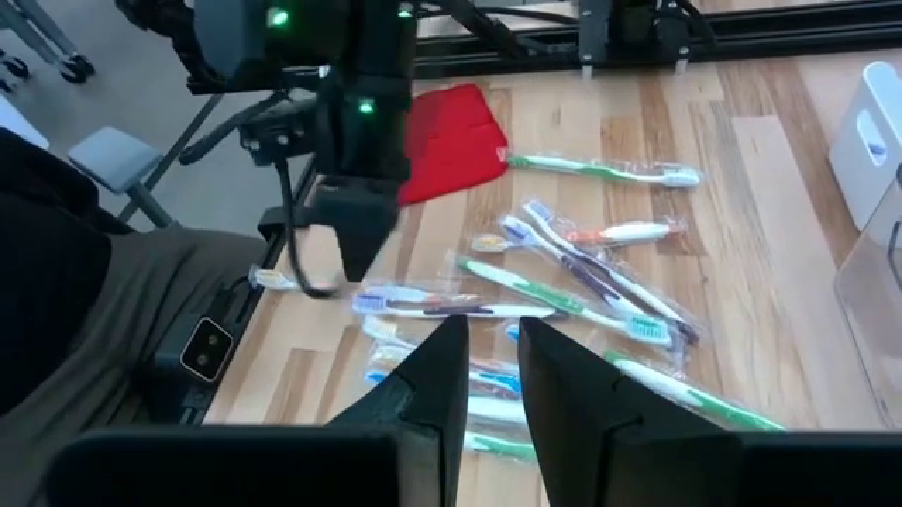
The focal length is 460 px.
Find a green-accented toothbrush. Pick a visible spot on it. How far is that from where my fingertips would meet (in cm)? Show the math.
Where the fingertips would meet: at (495, 333), depth ≈ 10.9 cm
Green-accented toothbrush: at (643, 328), depth ≈ 33.6 cm
Forward = object depth - fingertip depth = 33.6 - 10.9 = 22.7 cm
Right of the fingertips ≈ 13.1 cm
Down from the fingertips ≈ 3.6 cm
Straight-line distance = √(forward² + right² + down²) = √(22.7² + 13.1² + 3.6²) = 26.5 cm
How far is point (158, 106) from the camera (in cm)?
240.7
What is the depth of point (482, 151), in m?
0.511
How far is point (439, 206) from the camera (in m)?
0.474
